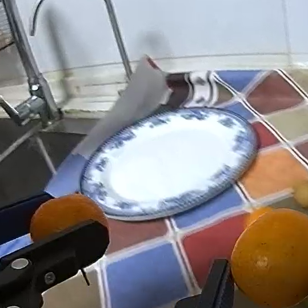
Query: I want to know how far the plate located at (241, 135) is from the camera.
(A) 0.407 meters
(B) 0.626 meters
(C) 0.172 meters
(D) 0.264 meters
Result: A
Query: Estimate depth: pixel (306, 136).
(A) 0.379 meters
(B) 0.643 meters
(C) 1.093 meters
Result: A
Query: what depth is pixel (256, 191) at
(A) 0.331 meters
(B) 0.173 meters
(C) 1.210 meters
(D) 0.632 meters
Result: A
Query: Checking: how far is pixel (28, 135) from the plate located at (241, 135)?
(A) 0.502 meters
(B) 0.336 meters
(C) 0.750 meters
(D) 1.120 meters
Result: A
Query: Relative to the camera, is pixel (20, 301) nearer than pixel (28, 135)?
(A) No
(B) Yes
Result: B
Query: How far is pixel (50, 176) to pixel (306, 136)?
(A) 0.830 meters
(B) 0.389 meters
(C) 1.771 meters
(D) 3.781 meters
Result: B
Query: How far does pixel (50, 176) lie from the point of view of this shot?
(A) 0.263 meters
(B) 0.553 meters
(C) 2.433 meters
(D) 1.159 meters
Result: B
